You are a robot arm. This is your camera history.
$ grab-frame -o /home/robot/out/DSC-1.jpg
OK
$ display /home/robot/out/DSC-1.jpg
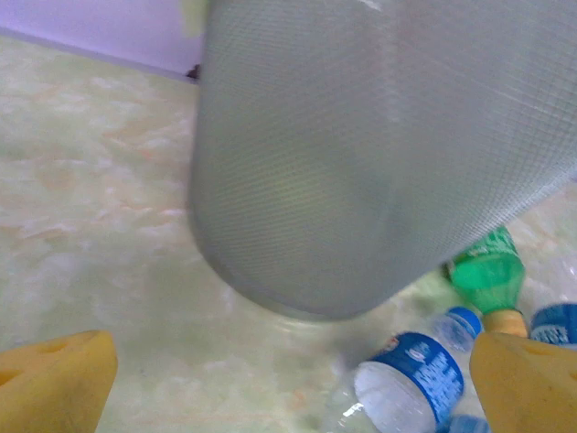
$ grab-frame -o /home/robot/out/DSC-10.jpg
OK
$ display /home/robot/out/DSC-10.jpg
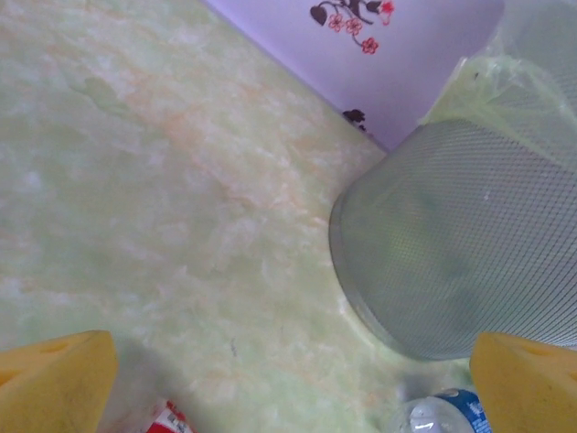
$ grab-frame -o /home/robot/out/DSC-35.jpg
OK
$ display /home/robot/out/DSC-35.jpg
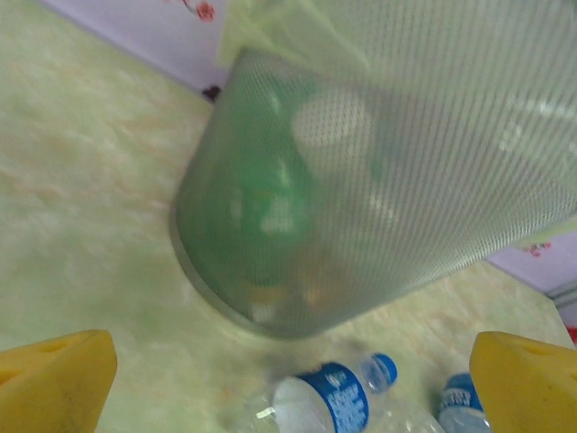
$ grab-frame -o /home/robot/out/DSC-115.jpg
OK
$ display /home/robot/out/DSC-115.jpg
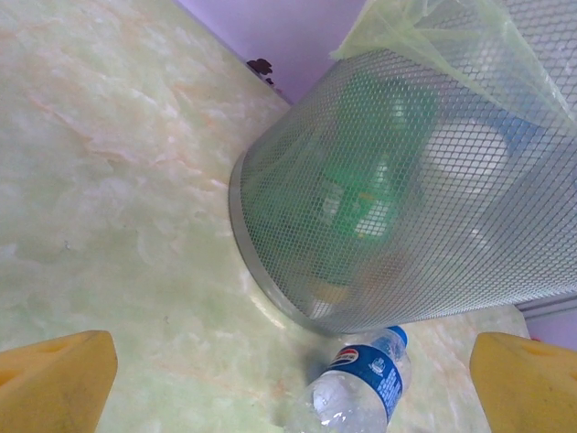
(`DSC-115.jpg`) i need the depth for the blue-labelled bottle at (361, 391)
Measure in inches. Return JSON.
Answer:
{"result_in": 9.8}
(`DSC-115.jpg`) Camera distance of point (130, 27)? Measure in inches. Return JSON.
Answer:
{"result_in": 12.4}
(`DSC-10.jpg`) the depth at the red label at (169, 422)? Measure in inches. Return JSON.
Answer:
{"result_in": 6.8}
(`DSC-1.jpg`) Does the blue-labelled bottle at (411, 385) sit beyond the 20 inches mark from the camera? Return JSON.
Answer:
{"result": false}
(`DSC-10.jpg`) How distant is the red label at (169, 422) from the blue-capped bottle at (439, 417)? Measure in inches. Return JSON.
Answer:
{"result_in": 8.3}
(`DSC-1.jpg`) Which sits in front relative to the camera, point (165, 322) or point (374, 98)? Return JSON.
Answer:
{"result": "point (374, 98)"}
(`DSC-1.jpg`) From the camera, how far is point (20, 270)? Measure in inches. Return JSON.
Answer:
{"result_in": 8.9}
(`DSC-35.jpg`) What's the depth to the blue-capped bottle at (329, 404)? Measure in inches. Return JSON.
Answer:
{"result_in": 9.3}
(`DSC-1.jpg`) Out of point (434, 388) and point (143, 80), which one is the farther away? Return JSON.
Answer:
{"result": "point (143, 80)"}
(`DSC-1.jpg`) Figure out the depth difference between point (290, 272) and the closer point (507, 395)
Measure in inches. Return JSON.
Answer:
{"result_in": 5.9}
